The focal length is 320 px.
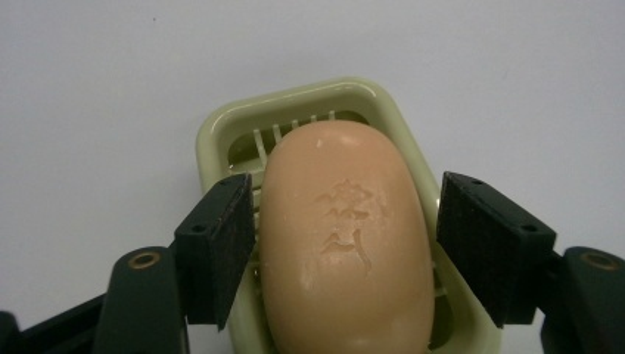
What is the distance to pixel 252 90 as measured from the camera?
6.86 inches

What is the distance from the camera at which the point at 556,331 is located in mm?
62

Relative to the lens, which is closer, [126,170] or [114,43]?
[126,170]

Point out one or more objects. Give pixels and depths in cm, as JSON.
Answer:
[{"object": "soap dish", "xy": [221, 139], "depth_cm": 13.0}]

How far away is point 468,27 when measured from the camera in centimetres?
19.8

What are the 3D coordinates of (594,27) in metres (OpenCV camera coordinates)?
(0.177, -0.094, 0.200)

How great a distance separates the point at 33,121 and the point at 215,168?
0.118 metres

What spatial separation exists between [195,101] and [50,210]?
0.083 metres

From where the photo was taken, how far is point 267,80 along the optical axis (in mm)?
177

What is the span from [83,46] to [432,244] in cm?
21.4

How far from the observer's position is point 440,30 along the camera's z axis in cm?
19.6

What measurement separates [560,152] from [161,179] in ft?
0.657

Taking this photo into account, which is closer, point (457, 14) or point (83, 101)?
point (83, 101)

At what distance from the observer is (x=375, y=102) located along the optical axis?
13.6cm

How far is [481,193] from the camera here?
0.082m

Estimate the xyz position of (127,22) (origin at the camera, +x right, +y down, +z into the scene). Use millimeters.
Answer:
(-112, -94, 193)

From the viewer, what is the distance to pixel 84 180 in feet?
0.493

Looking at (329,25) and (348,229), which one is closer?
(348,229)
